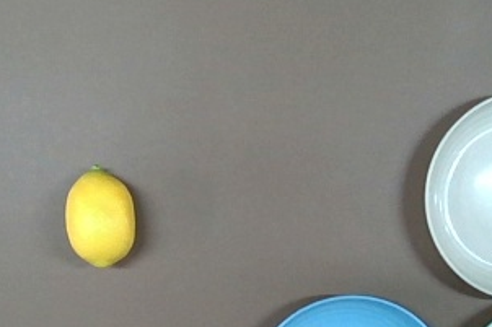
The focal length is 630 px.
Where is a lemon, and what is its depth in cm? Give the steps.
Pixel: (103, 218)
Opposite edges: (101, 168), (101, 267)
Size in the image = 267 - 168 = 99 px
Actual size ≈ 9.0 cm
Distance = focal length * actual size / size in the image = 630 * 9.0 / 99 = 57.3 cm
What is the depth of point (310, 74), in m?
0.601
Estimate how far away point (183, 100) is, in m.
0.602
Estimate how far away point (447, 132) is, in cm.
60.6
